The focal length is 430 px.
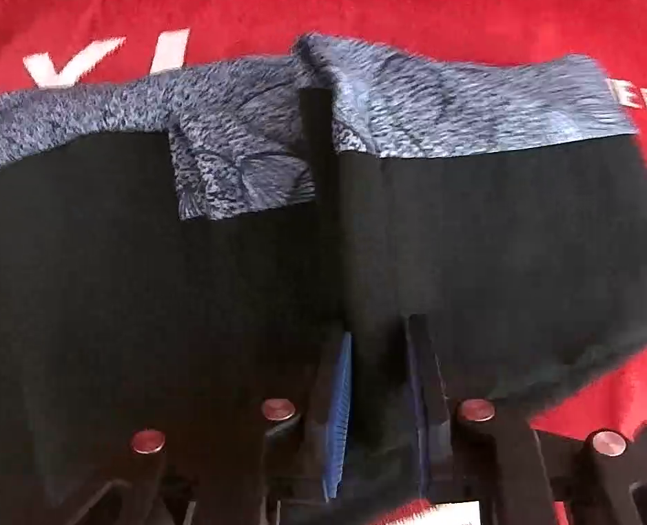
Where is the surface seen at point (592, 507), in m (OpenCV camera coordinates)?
(0.048, 0.049, 0.059)

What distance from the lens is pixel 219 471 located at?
0.247 feet

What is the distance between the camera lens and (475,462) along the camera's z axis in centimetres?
8.0

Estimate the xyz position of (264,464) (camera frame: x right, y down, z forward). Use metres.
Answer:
(-0.013, 0.041, 0.079)

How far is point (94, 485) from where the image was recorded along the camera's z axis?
6.8 cm

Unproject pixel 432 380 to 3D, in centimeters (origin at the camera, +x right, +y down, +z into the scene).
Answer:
(2.7, 3.1, 10.5)

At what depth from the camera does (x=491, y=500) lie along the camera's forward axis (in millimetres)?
65

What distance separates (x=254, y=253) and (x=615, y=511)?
0.456 feet

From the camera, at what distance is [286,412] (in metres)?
0.093

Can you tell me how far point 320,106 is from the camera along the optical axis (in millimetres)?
150

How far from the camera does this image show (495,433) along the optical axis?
8.0cm

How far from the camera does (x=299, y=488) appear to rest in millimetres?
77

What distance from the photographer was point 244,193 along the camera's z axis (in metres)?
0.161
